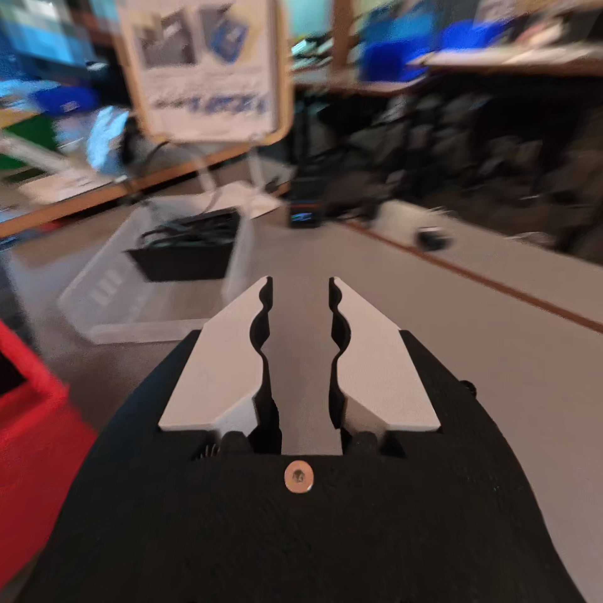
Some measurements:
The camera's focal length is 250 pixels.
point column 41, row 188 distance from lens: 694 mm
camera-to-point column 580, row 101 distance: 1037 mm
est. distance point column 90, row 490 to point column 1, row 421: 238 mm
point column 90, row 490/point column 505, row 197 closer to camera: Point column 90, row 490
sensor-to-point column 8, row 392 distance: 227 mm
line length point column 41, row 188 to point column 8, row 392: 758 mm
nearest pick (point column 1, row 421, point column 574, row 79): Point column 1, row 421
